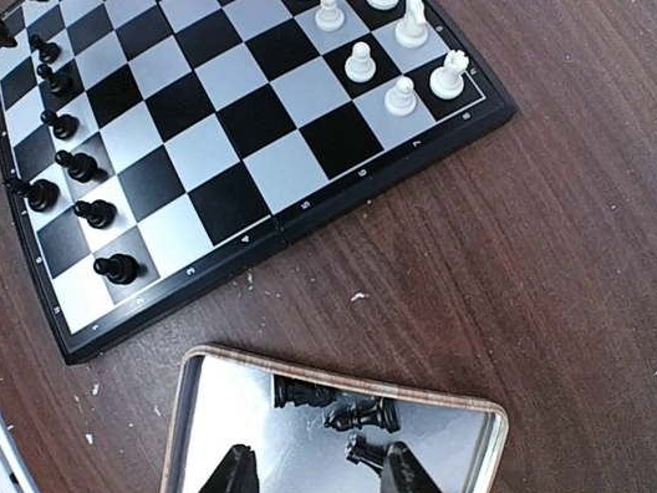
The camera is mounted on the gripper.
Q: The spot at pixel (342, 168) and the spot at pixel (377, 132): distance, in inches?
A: It's about 1.0 inches.
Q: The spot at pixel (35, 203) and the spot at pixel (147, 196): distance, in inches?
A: It's about 2.8 inches.
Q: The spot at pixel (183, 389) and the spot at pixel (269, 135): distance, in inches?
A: It's about 5.4 inches.
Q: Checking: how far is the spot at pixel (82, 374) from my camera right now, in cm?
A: The spot at pixel (82, 374) sits about 21.0 centimeters away.
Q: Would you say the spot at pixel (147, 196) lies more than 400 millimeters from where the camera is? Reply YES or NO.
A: NO
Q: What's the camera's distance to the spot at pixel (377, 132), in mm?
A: The spot at pixel (377, 132) sits about 204 millimeters away.
